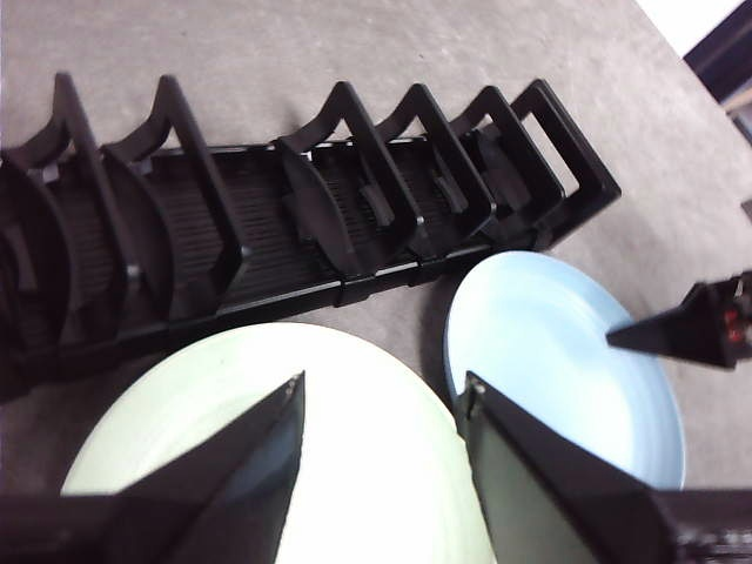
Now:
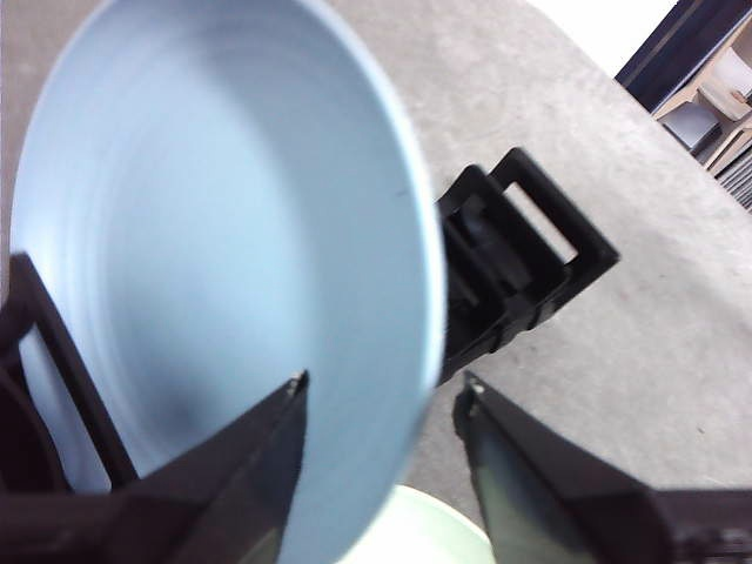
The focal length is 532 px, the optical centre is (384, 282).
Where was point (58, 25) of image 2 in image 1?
out of view
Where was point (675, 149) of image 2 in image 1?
[722, 125]
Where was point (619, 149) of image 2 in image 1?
[662, 114]
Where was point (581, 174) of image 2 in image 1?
[614, 130]
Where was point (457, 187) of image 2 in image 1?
[474, 108]
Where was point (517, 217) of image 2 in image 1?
[526, 142]
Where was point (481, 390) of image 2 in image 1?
on the gripper
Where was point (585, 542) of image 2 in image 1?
on the gripper
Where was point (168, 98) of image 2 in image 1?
out of view
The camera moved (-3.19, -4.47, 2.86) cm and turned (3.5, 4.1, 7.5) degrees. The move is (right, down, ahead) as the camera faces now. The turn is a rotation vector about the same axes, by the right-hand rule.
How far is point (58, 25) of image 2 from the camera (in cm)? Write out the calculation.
Match in image 1: out of view, so can't triangulate
Estimated depth ~ 40.4 cm
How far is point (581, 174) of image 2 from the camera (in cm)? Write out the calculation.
Match in image 1: (614, 130)
Lens distortion: small
With the camera's turn undone = (614, 130) rotated by (-3.5, -4.1, -7.5) degrees = (548, 143)
Parallax in x = 548 - 581 = -33 px
Pixels from centre = 548 - 384 = 164 px
Depth = (focal length * move right - pixels from centre * move ahead) / parallax = (532 * (-3.19) - 164 * 2.86) / (-33) = (-1697.08 - 469.04) / (-33) = -2166.12 / (-33) = 65.6 cm
